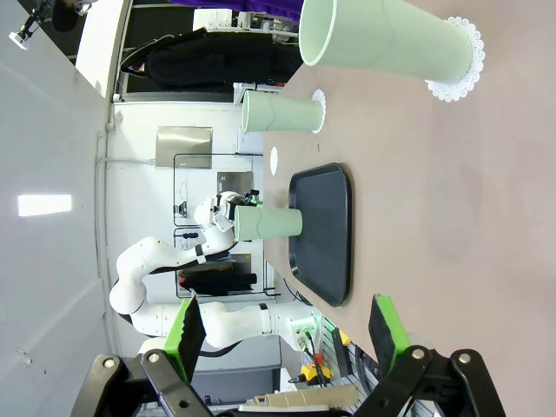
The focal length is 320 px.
Q: Before I do anything, I need to know how wide the mint-green cup seen at (x=255, y=223) is. Use cm. Roughly is fine. Leave out the unit.
A: 7
Q: If you measured the mint-green cup seen at (x=255, y=223) with a tape, what would you get along its longest side in cm? Roughly is fine. Leave out the unit.
A: 16
